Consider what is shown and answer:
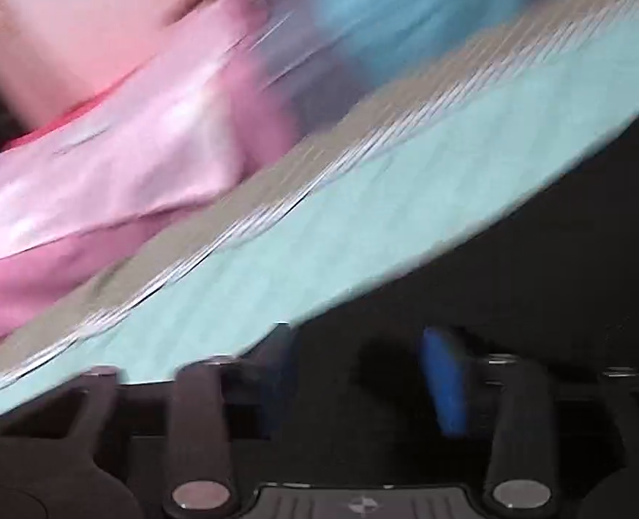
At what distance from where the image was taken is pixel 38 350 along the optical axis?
0.37 m

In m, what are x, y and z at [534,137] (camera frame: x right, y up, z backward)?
(0.084, 0.047, -0.199)

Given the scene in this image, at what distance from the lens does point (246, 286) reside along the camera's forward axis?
256 mm

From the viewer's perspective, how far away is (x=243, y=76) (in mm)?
715

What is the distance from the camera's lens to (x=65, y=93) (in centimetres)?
141.6

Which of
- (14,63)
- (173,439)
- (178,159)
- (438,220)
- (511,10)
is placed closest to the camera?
(173,439)

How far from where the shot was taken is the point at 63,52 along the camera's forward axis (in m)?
1.33

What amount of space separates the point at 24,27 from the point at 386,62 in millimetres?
1150

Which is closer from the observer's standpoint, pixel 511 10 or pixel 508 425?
pixel 508 425

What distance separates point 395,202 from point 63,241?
30.41 inches

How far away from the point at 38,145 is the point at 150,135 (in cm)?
55.0

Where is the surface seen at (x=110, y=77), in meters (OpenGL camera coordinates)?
(-0.591, 0.491, -1.386)

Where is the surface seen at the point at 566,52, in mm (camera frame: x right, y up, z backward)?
(110, 91, -214)

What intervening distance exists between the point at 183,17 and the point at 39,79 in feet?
2.17

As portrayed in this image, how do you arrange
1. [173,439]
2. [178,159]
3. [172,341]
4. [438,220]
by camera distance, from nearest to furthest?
1. [173,439]
2. [438,220]
3. [172,341]
4. [178,159]

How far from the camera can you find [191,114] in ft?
2.44

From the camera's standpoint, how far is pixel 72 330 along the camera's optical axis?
1.169 ft

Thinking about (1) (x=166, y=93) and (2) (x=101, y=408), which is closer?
(2) (x=101, y=408)

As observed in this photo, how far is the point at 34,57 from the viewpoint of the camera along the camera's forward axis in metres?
1.33

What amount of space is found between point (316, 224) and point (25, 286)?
84.6 cm

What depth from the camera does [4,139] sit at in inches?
67.62

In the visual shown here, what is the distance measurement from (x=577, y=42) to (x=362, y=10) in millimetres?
498

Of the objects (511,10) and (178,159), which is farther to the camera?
(178,159)
